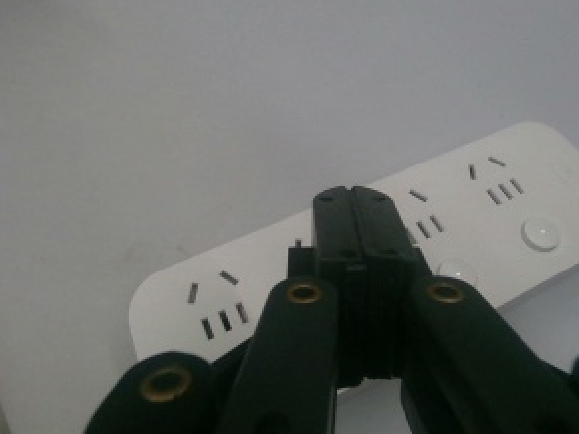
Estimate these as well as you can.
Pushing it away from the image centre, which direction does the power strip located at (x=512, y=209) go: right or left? right
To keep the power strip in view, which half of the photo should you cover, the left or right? left
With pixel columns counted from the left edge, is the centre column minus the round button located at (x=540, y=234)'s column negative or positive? negative
